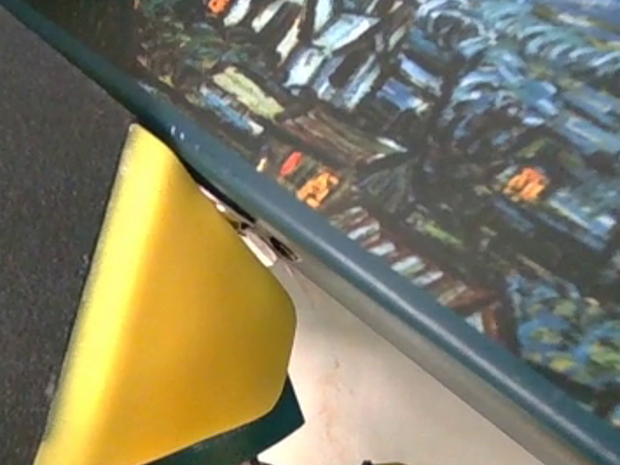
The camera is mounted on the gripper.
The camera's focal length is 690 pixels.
The range from the camera to the spot at pixel (378, 437) is 14 cm.
The spot at pixel (311, 83) is at a depth of 6 cm.
The segment joining the spot at pixel (430, 415) and the spot at pixel (311, 83) has a length of 9 cm.
